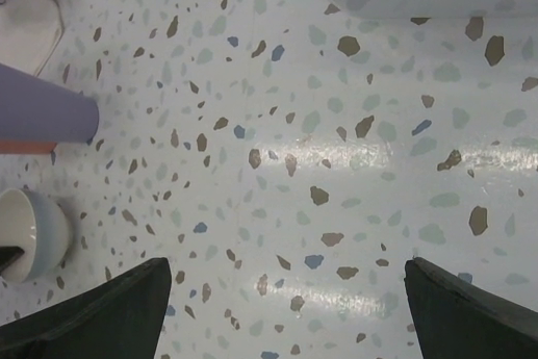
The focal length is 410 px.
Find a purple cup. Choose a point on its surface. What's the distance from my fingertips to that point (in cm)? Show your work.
Where the fingertips would meet: at (285, 263), depth ≈ 14.9 cm
Purple cup: at (26, 110), depth ≈ 43.3 cm
Ahead = object depth − fingertip depth = 43.3 − 14.9 = 28.4 cm
Right of the fingertips ≈ -28.0 cm
Down from the fingertips ≈ -12.9 cm
Distance = √(ahead² + right² + down²) = √(28.4² + (-28.0)² + (-12.9)²) = 41.9 cm
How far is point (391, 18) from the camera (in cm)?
31.8
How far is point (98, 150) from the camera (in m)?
0.516
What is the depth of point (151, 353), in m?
0.129
